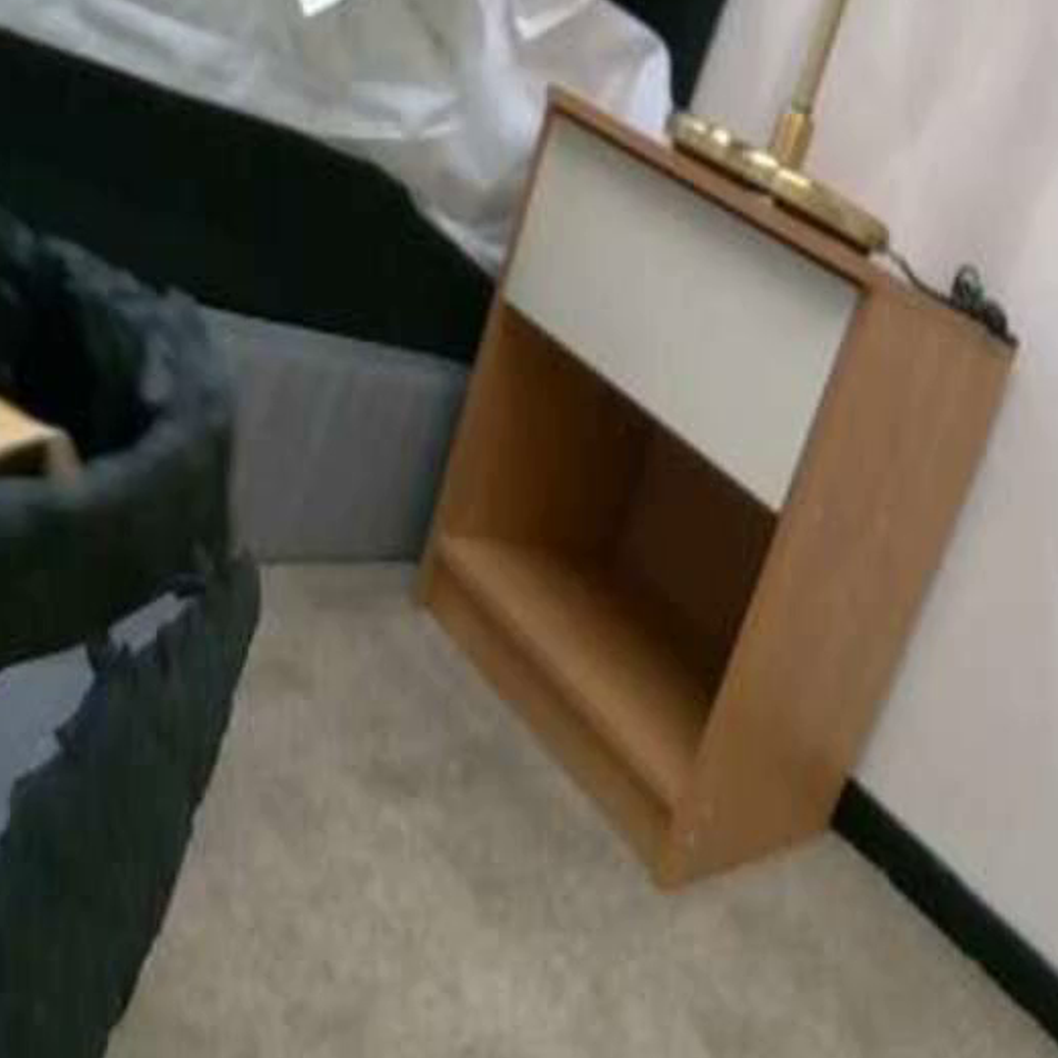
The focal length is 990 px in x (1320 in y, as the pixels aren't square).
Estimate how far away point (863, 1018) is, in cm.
85.7
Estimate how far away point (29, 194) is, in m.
0.768
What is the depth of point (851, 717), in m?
1.038
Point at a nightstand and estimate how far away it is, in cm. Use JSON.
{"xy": [696, 523], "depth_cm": 122.8}
